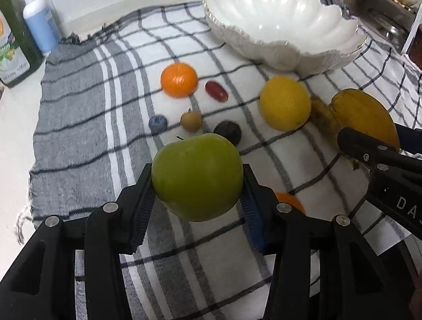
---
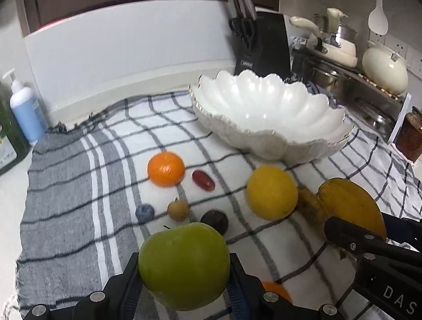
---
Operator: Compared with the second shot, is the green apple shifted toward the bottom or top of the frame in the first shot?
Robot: top
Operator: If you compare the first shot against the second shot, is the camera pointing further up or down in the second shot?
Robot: up
